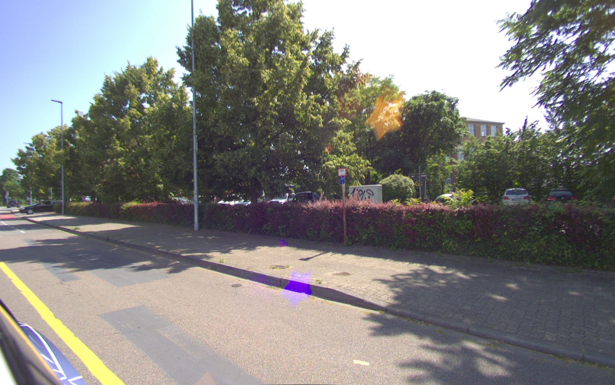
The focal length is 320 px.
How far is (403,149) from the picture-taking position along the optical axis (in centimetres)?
2336

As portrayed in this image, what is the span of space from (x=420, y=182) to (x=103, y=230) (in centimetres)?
1534

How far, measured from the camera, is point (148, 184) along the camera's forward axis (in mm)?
20437

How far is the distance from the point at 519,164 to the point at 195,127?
2605cm

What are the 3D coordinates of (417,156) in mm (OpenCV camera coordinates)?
(7476, -2211, 20746)

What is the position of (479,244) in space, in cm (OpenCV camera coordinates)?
(363, 106, 657)

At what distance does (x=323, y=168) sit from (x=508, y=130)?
23416 millimetres

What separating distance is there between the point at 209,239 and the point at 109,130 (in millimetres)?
15985

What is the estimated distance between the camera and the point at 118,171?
64.1 feet

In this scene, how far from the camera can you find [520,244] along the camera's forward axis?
20.1 ft

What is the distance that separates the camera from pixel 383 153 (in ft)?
69.9

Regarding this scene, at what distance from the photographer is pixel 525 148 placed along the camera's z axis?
25.6 meters

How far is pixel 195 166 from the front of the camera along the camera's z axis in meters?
13.0

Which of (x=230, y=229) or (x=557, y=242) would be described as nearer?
(x=557, y=242)

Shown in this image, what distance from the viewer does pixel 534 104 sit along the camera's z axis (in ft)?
38.8

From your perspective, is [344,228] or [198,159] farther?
[198,159]

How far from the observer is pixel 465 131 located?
22477 mm

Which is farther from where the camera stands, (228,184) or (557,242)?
(228,184)

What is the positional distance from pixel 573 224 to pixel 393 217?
10.8 feet

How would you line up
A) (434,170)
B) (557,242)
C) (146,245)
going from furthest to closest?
1. (434,170)
2. (146,245)
3. (557,242)

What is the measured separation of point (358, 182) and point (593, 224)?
7462 millimetres

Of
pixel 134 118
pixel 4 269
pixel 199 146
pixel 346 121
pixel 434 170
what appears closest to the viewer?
pixel 4 269

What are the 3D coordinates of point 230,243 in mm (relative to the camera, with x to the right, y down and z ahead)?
(-2199, 1557, 9740)
